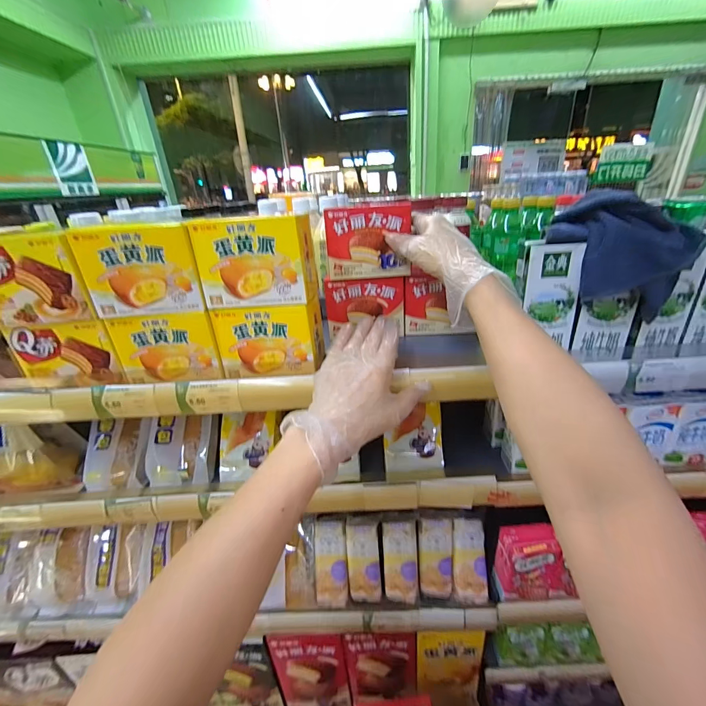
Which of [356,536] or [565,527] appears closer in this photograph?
[565,527]

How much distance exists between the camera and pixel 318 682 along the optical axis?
0.578 m

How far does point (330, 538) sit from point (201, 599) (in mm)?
328

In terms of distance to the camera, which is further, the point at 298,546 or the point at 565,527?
the point at 298,546

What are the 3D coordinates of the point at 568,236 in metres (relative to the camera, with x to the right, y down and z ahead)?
(0.210, -0.113, 0.316)

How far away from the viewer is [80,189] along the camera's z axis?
1.869 meters

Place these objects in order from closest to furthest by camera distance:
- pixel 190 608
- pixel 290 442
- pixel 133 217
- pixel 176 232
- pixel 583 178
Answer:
pixel 190 608, pixel 290 442, pixel 176 232, pixel 133 217, pixel 583 178

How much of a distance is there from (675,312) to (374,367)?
32.6cm

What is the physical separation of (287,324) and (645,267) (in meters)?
0.348

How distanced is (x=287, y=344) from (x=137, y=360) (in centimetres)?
16.9

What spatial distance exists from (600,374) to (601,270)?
124 mm

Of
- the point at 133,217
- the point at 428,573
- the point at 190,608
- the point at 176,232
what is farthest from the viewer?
the point at 133,217

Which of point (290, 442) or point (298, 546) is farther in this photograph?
point (298, 546)

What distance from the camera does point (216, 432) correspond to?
0.502 meters

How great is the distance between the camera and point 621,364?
1.176ft

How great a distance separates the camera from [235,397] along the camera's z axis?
1.266 feet

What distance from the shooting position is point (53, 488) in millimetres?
502

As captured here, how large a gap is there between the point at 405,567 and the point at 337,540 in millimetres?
105

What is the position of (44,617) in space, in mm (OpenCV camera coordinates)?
(-470, 405, 548)

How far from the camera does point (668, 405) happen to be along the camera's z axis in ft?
1.310

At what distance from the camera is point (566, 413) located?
233 millimetres

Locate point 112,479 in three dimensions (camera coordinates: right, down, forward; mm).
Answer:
(-336, 177, 493)

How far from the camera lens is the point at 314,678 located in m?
0.575
